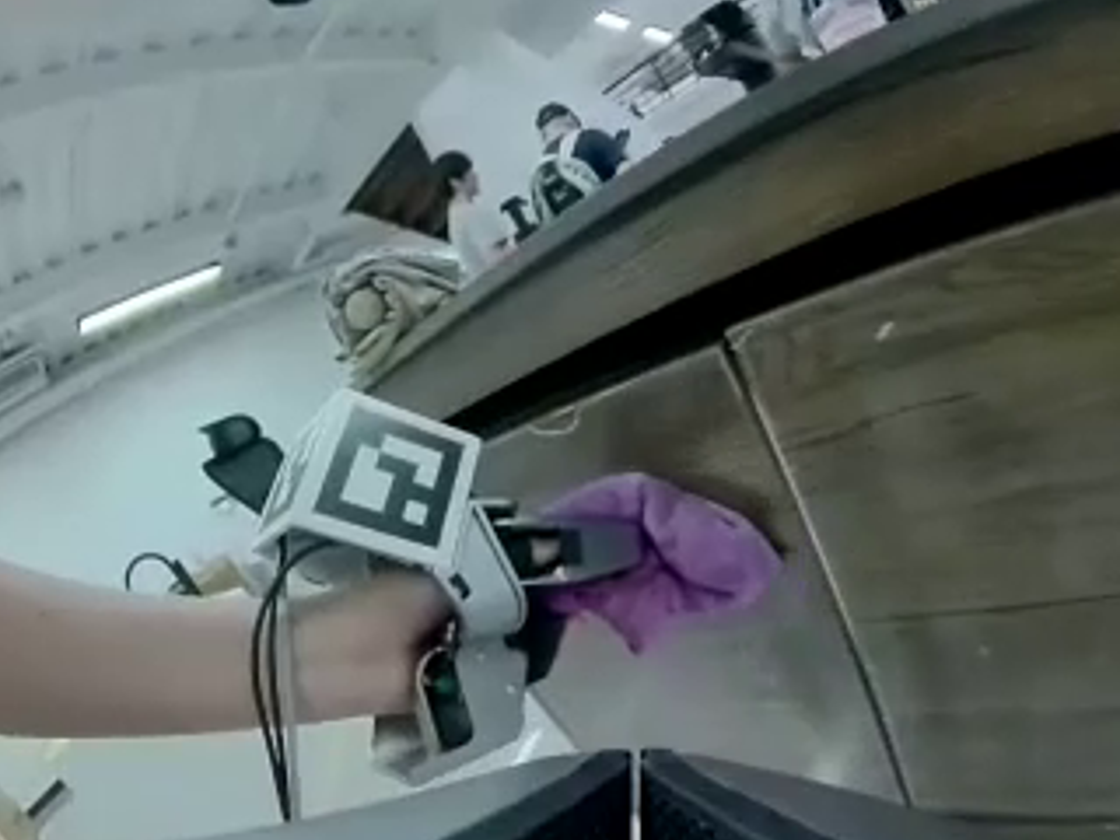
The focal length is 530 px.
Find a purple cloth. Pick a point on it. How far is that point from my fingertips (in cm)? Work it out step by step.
Where the fingertips would meet: at (599, 737), depth ≈ 10.7 cm
Purple cloth: at (712, 561), depth ≈ 29.6 cm
Ahead = object depth - fingertip depth = 29.6 - 10.7 = 18.9 cm
Right of the fingertips ≈ 5.2 cm
Down from the fingertips ≈ -1.2 cm
Distance = √(ahead² + right² + down²) = √(18.9² + 5.2² + (-1.2)²) = 19.6 cm
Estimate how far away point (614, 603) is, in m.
0.302
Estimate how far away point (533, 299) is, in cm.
28.7
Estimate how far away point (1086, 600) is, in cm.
22.9
